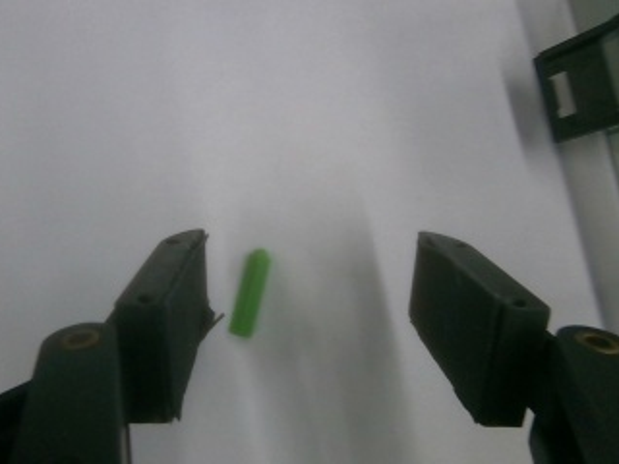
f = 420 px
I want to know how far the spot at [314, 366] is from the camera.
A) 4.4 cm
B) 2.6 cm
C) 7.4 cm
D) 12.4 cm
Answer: D
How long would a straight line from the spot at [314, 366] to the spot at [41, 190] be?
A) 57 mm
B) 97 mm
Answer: B
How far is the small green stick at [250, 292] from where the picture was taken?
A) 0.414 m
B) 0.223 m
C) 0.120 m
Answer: C
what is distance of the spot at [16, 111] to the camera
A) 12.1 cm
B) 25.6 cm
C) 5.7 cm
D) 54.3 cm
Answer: A
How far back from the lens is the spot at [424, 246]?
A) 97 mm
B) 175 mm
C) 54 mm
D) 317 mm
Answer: A
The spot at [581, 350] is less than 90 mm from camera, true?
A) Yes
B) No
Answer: A
